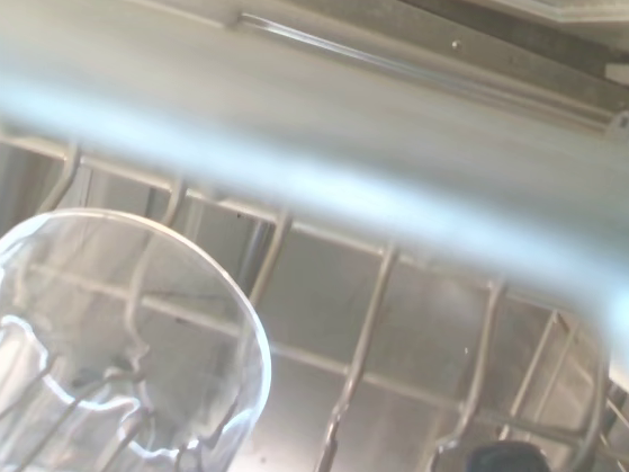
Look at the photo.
I want to know how far the point at (508, 101) is from the camera.
A) 398 mm B) 257 mm
A
I want to know how far the point at (332, 18) is from the camera.
A) 338 mm B) 197 mm C) 579 mm D) 993 mm
A
I want to know how far the point at (424, 60) is from the camera.
A) 517 mm B) 361 mm
B
I want to know how far the point at (411, 73) is from the camera.
A) 573 mm B) 358 mm C) 916 mm D) 1465 mm
B
I want to know how far the point at (263, 10) is from the camera.
A) 1343 mm B) 318 mm C) 654 mm D) 2760 mm
B
I want to know how far the point at (385, 46) is from the camera.
A) 2133 mm B) 639 mm C) 1167 mm D) 350 mm
D
